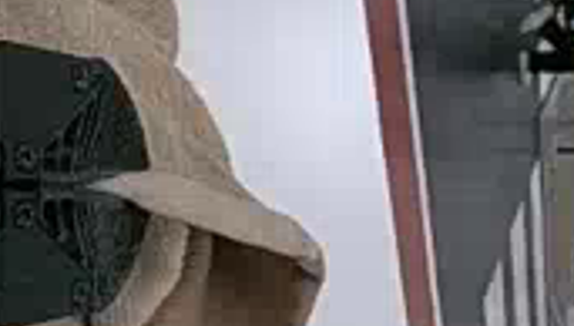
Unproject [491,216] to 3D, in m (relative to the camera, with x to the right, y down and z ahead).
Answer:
(1.388, 0.363, 4.775)

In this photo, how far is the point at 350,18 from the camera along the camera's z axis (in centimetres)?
56.3

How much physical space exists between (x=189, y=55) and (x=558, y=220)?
7660 millimetres

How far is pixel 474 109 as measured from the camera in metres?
4.324

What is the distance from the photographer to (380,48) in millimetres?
2892

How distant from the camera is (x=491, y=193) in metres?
4.770

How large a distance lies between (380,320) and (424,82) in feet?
9.500

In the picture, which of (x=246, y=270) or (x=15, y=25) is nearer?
(x=15, y=25)

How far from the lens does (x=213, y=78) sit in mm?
401

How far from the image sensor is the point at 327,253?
53.1 centimetres

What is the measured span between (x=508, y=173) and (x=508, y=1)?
1.265 m

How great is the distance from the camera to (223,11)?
1.342ft

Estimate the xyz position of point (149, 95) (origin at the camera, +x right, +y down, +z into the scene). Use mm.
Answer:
(-59, -29, 334)

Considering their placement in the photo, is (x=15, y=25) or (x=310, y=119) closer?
(x=15, y=25)

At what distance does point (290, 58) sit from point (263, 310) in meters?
0.177

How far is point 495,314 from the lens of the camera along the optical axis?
485.4cm

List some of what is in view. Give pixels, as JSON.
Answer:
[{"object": "towel", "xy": [240, 226]}]
